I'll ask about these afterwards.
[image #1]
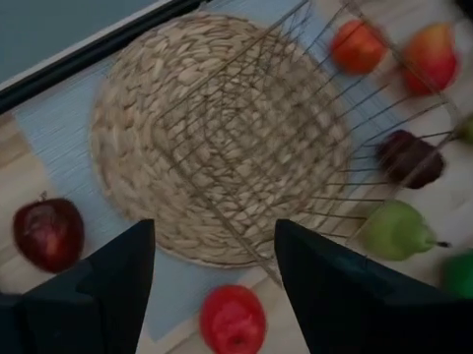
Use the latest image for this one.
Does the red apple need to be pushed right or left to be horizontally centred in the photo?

right

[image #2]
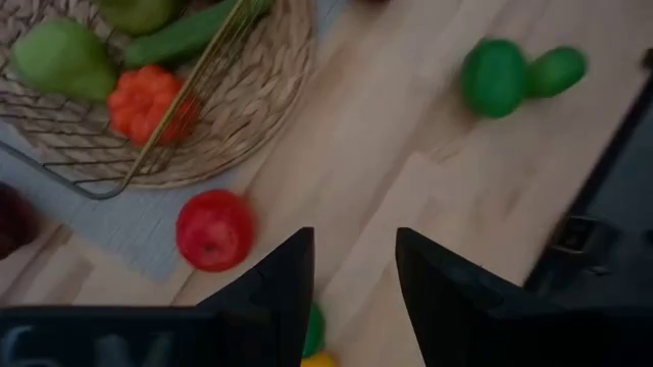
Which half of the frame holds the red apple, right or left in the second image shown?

left

